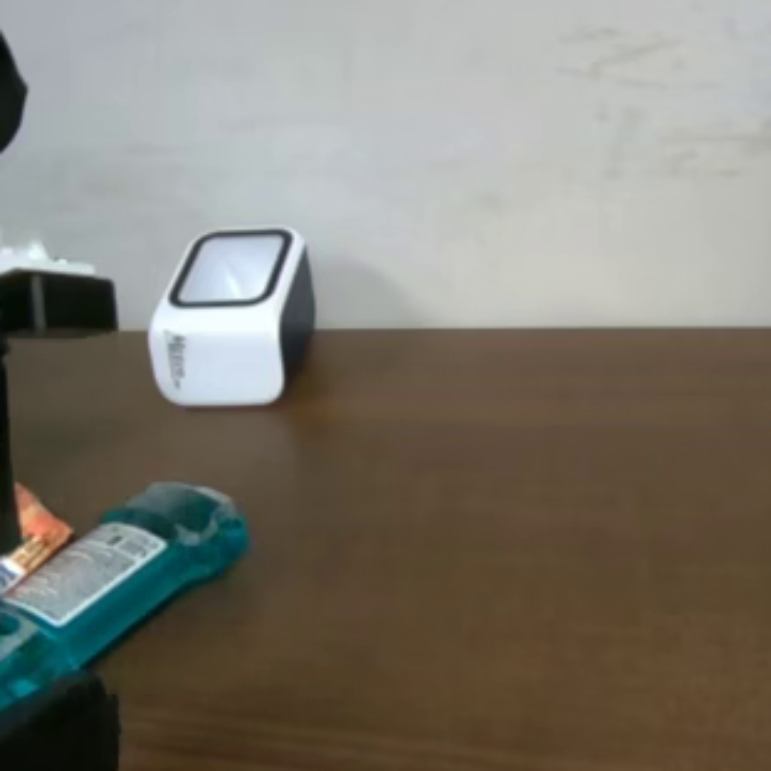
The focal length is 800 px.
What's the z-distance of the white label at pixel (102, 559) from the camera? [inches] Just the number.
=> 13.6
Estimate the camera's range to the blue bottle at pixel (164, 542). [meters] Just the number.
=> 0.356
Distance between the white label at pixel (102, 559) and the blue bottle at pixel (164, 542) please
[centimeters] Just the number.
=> 2.6
